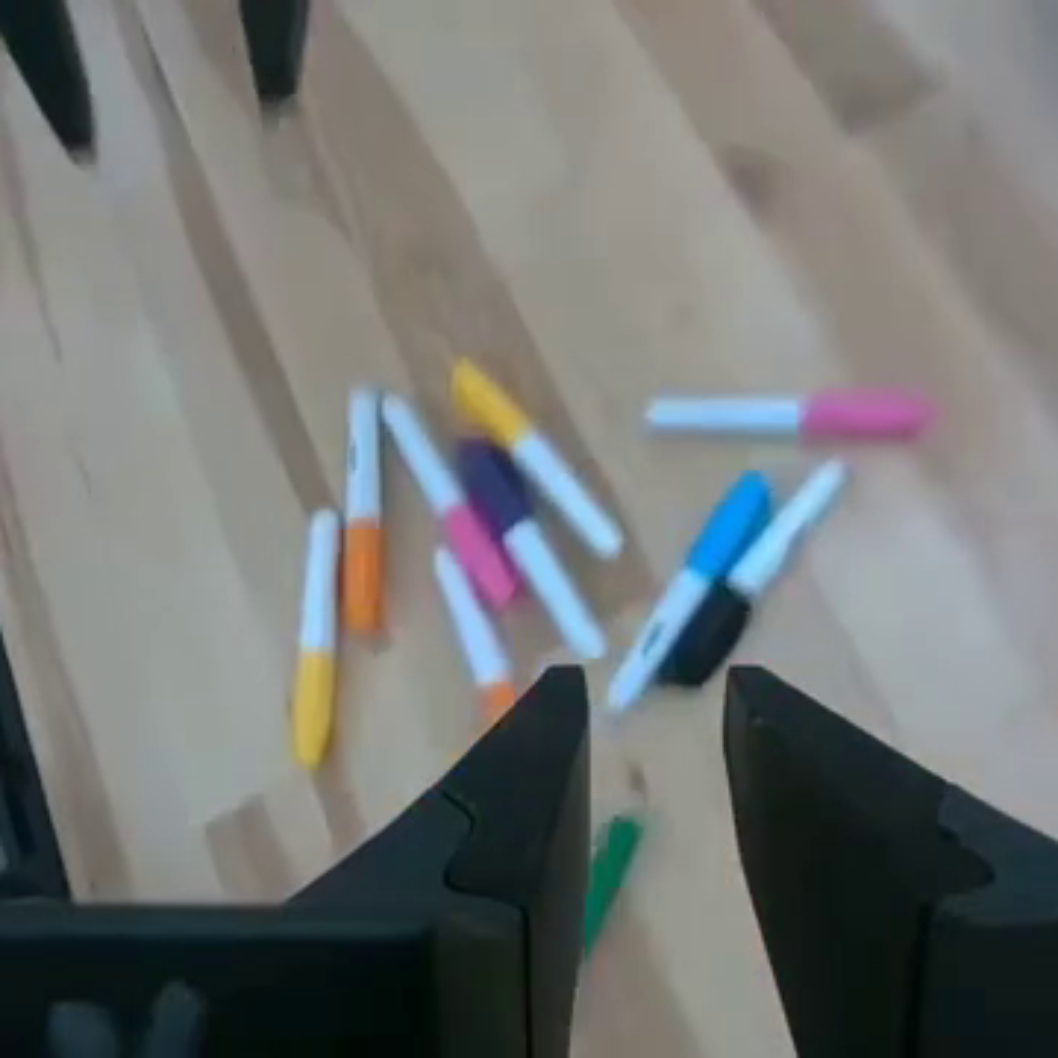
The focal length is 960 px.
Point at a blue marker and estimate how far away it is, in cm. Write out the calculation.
Location: (742, 515)
Opposite edges: (610, 697), (766, 480)
Span in pixels = √((766 - 610)² + (697 - 480)²) = 267 px
Physical span ≈ 8.5 cm
Depth = focal length × physical span / span in pixels = 960 × 8.5 / 267 = 30.6 cm
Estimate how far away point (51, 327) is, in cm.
39.2
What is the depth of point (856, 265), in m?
0.32
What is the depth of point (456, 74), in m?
0.38
